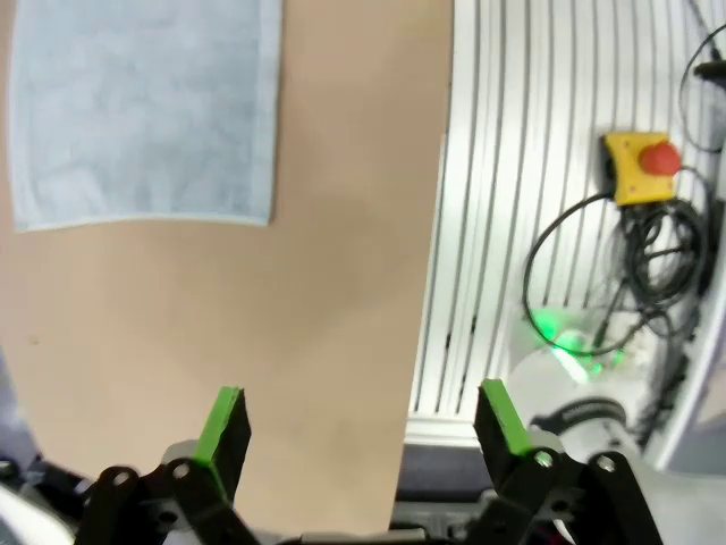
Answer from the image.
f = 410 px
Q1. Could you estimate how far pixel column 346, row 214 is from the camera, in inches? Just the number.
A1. 13.4

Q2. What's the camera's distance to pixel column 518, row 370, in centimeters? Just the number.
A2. 51.2

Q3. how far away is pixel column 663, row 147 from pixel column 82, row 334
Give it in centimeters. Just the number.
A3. 67.9

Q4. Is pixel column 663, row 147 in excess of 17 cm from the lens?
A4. Yes.

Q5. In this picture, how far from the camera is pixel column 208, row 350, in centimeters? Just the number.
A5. 39.8

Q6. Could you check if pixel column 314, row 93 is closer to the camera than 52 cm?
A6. Yes.

